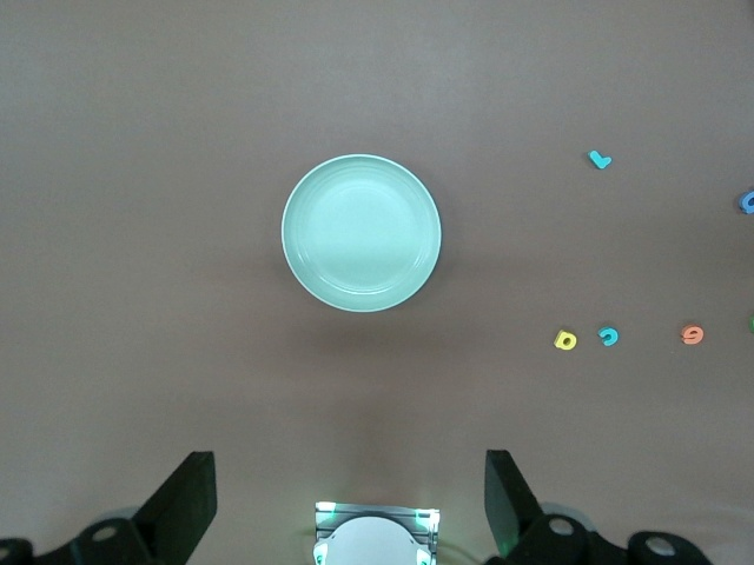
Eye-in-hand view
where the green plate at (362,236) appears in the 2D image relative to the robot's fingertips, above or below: above
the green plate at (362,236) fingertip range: 442 mm
